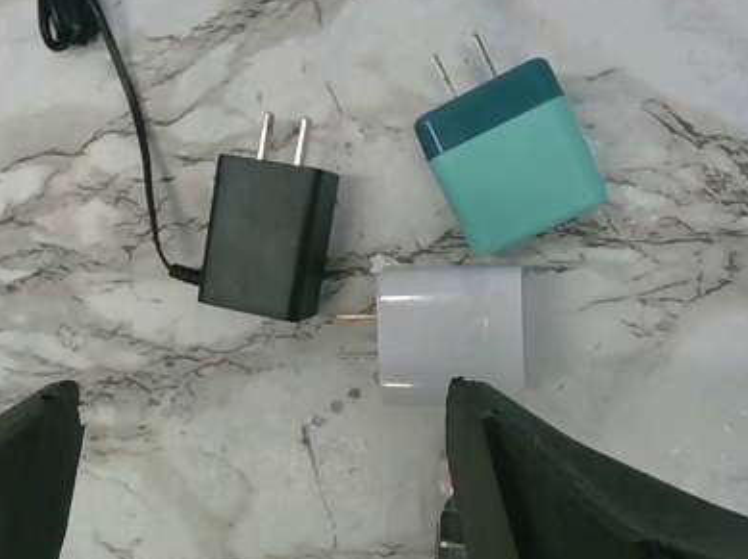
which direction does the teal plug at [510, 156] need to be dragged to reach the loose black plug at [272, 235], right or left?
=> left
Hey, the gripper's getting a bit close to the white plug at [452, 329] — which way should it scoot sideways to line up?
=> right
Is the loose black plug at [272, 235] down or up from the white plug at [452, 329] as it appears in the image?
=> up
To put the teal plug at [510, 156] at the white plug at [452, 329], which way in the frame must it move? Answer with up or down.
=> down
